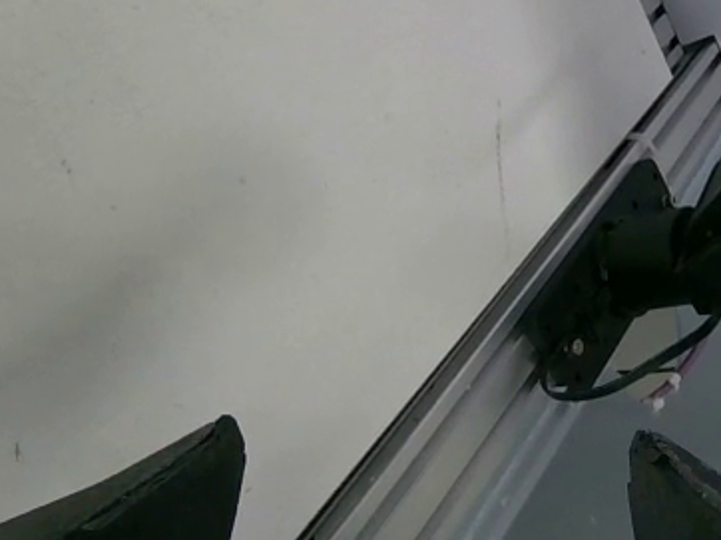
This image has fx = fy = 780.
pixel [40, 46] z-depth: 0.323 metres
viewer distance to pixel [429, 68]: 0.453 metres
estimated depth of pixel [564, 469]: 0.465 metres
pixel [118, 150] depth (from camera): 0.334 metres
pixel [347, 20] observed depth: 0.420 metres
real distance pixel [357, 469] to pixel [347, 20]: 0.229 metres
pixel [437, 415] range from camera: 0.411 metres
